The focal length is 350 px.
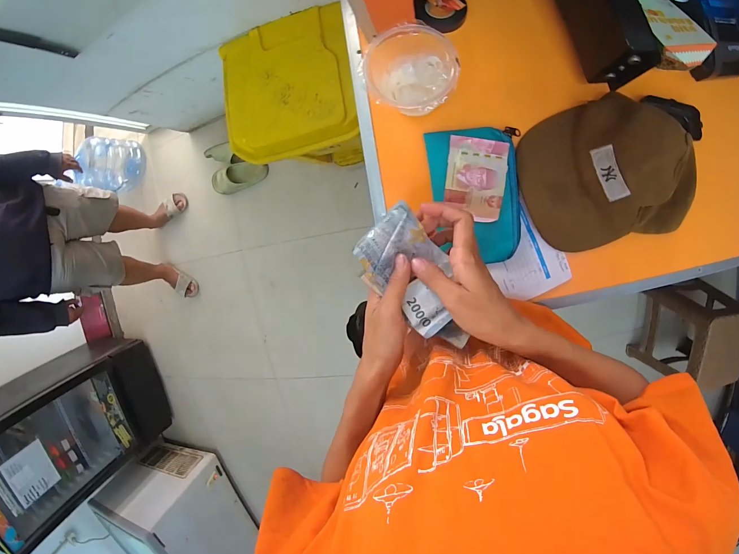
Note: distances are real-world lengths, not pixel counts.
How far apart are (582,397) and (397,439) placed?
0.15m

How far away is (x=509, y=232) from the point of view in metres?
0.37

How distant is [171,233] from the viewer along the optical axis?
152.3 centimetres

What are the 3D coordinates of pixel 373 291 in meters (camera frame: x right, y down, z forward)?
(0.004, 0.013, 0.307)

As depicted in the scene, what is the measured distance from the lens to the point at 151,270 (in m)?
1.39

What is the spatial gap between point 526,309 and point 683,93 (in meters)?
0.38

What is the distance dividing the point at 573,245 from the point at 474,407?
0.24m

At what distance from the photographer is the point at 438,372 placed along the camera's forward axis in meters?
0.29

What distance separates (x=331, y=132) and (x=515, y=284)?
54.7cm

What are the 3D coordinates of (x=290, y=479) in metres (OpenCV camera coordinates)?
(-0.093, 0.224, 0.331)

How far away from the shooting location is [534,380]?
256 millimetres

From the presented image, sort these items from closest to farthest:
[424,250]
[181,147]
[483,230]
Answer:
[424,250]
[483,230]
[181,147]

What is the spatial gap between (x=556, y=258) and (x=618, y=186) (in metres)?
0.12

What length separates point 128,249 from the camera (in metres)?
1.53

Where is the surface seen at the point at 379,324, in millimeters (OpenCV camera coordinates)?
(9, 41, 295)

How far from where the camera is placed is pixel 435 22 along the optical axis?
1.123ft

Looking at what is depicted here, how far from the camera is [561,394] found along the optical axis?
224mm

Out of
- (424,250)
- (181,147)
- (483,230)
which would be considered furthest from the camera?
(181,147)

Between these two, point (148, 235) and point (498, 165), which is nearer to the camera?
point (498, 165)

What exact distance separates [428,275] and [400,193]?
14.2cm

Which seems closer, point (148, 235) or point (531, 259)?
point (531, 259)

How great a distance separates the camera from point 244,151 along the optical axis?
77.5cm
